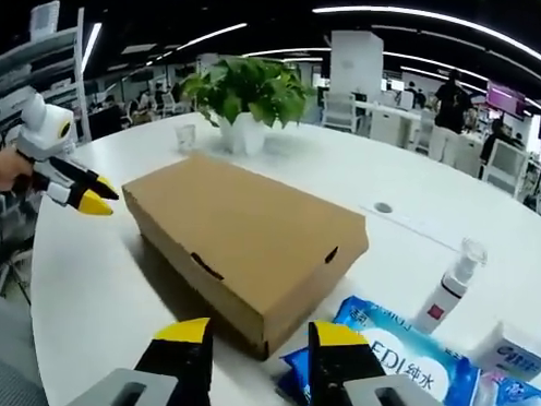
distance from camera to the small pump bottle at pixel (451,288) (cm)? Answer: 14
how far apart point (70,215) and the small pump bottle at pixel (451,288)
(Unit: cm) Answer: 66
Less than 200 centimeters from the camera: is that where point (319,141) is? Answer: Yes
